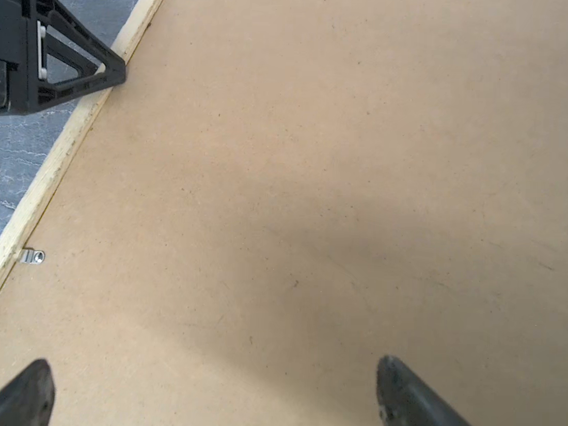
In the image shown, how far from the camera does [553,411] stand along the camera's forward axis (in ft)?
0.594

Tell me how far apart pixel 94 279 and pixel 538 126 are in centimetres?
26.3

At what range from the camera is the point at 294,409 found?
183 millimetres

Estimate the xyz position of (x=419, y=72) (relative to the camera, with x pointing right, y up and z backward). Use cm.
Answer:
(7.9, 8.1, -22.8)

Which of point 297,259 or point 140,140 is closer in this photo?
point 297,259

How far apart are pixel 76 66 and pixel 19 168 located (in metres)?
0.083

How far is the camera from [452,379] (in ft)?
0.607

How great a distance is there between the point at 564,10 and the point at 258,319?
0.248 meters

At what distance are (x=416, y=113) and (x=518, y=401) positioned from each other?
139mm

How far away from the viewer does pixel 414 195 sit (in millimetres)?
209

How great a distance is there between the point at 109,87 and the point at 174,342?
16.2 cm

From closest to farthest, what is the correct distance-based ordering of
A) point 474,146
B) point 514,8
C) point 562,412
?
point 562,412 < point 474,146 < point 514,8

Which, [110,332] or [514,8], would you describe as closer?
[110,332]

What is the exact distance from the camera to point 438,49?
0.231m

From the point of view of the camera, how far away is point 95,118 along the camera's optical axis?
230 mm

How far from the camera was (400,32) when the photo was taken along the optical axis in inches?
9.23

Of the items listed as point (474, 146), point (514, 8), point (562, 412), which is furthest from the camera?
point (514, 8)

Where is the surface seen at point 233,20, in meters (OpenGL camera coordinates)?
(-0.037, 0.131, -0.243)

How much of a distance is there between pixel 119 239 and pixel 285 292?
0.346 ft

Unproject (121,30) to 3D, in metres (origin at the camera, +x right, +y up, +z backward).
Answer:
(-0.132, 0.140, -0.255)

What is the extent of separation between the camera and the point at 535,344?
18.8 centimetres

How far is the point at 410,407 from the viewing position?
8.7 centimetres

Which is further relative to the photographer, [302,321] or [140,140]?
[140,140]
